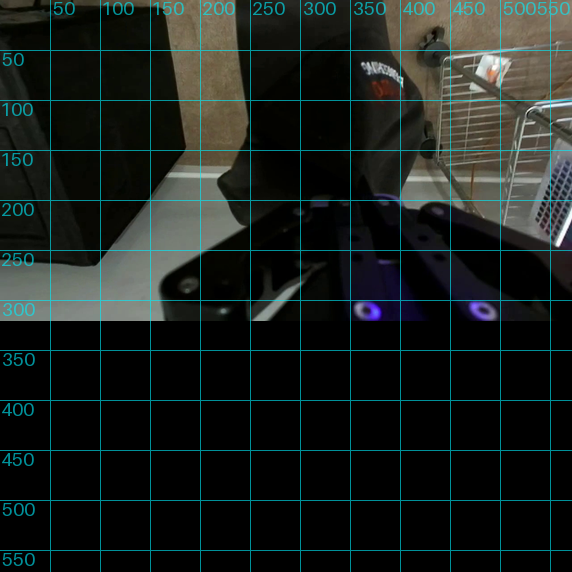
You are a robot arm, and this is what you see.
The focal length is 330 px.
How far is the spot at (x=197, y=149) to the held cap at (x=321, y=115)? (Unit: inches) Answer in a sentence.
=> My estimate is 55.4 inches.
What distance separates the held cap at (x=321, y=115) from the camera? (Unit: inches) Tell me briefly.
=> 6.3 inches from the camera.
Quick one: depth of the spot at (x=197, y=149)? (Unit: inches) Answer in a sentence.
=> I'd say 59.1 inches.
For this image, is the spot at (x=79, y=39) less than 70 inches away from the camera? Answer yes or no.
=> yes
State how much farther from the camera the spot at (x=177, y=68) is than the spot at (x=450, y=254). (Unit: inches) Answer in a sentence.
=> I'd say 48.9 inches.
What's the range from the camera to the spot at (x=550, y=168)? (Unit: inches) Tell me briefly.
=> Around 27.2 inches.
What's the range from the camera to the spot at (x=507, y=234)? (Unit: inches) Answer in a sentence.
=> It's 4.2 inches away.
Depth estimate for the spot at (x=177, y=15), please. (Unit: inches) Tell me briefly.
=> Somewhere near 48.8 inches.
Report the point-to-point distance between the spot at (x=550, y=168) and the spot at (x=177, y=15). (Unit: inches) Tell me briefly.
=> Close to 49.2 inches.
